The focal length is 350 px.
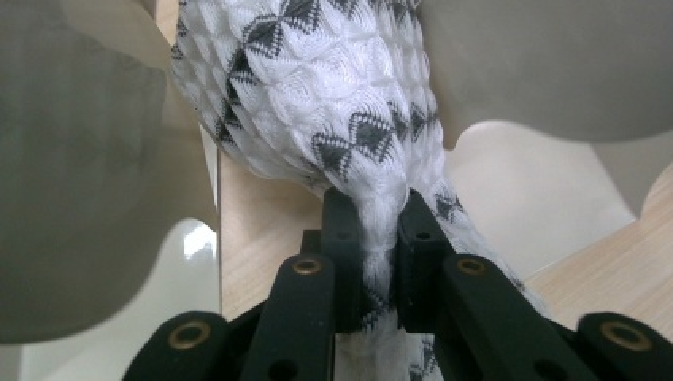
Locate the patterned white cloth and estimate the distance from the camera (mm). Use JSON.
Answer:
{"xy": [318, 88], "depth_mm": 76}

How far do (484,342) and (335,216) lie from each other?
4.1cm

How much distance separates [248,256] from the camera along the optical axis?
15.9 cm

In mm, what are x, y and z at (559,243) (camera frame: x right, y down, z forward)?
(108, 26, 166)

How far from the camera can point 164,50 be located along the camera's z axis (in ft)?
0.588

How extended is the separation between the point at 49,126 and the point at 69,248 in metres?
0.062

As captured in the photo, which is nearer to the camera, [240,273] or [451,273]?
[451,273]

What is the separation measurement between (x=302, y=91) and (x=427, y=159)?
0.142 ft

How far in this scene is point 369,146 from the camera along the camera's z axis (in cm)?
7.7

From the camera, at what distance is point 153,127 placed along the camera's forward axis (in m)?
0.171

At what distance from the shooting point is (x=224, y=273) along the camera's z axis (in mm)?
158

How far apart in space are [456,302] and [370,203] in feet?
0.093

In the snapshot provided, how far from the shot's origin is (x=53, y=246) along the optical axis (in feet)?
0.516

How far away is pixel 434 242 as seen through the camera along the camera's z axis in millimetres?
73

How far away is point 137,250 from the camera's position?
6.23 inches

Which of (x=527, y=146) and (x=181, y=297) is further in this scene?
(x=527, y=146)

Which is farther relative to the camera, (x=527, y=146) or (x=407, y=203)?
(x=527, y=146)

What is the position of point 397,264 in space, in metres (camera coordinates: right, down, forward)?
(0.014, 0.017, 0.082)
